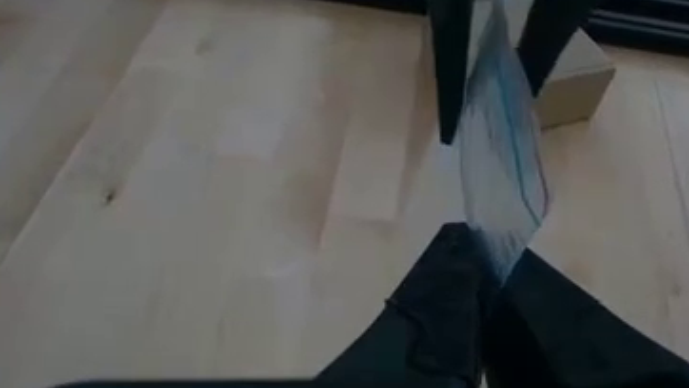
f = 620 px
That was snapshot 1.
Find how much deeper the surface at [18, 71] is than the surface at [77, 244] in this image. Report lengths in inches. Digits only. 3.5
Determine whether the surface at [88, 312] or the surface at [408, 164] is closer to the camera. surface at [88, 312]
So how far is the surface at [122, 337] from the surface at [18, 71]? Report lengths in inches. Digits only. 9.3
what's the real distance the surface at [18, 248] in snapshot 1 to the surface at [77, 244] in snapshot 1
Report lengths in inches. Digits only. 1.2
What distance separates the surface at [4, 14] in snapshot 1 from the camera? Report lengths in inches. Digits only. 20.0
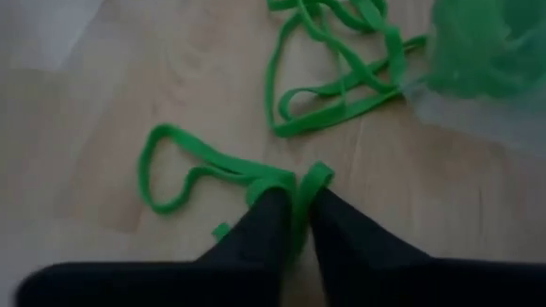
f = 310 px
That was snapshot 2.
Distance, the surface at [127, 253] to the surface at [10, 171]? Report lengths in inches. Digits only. 3.0
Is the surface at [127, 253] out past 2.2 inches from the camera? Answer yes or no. yes
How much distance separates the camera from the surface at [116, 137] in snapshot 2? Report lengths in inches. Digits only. 5.3
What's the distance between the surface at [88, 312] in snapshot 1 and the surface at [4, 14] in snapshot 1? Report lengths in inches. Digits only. 11.4
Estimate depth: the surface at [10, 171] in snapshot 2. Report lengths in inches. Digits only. 5.4
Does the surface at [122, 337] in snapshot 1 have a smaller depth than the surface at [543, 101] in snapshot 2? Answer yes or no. no
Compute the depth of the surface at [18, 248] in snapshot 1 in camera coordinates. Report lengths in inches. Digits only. 14.8
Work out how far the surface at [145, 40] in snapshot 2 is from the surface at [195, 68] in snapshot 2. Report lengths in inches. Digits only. 1.5
